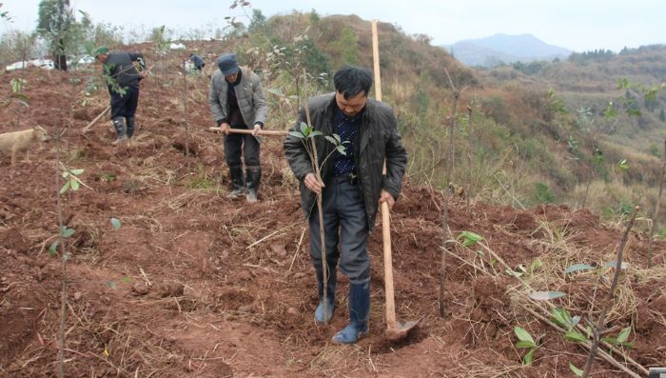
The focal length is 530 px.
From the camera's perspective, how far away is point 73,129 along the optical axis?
6715mm

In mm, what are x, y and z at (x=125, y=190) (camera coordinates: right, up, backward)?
(-2015, -18, -5094)

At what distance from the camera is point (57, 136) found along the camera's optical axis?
2205 millimetres

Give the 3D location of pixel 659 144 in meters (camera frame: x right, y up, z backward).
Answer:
(18.44, 2.52, -29.64)

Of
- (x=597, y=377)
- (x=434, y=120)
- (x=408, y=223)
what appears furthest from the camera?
(x=434, y=120)

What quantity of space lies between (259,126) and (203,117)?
3757 mm

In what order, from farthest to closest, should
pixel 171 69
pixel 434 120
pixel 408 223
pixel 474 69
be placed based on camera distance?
pixel 474 69, pixel 434 120, pixel 171 69, pixel 408 223

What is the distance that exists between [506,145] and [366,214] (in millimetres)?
11877

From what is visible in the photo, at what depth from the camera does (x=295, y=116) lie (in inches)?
295

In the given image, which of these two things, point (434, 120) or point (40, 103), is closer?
point (40, 103)

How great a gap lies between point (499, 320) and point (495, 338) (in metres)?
0.10

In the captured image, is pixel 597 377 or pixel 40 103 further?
pixel 40 103

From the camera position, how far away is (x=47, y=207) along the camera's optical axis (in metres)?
4.36

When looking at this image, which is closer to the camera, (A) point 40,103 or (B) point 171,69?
(A) point 40,103

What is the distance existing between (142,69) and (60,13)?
99.3 inches

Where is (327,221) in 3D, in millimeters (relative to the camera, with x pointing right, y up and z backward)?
(-30, -183, -2969)

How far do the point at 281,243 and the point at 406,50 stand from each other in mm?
22742

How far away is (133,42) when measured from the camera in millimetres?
13266

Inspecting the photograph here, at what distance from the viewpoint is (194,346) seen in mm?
2773

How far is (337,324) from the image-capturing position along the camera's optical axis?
317 centimetres

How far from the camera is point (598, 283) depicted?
3033mm

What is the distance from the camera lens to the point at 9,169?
512cm

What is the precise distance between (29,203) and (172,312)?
2145 mm
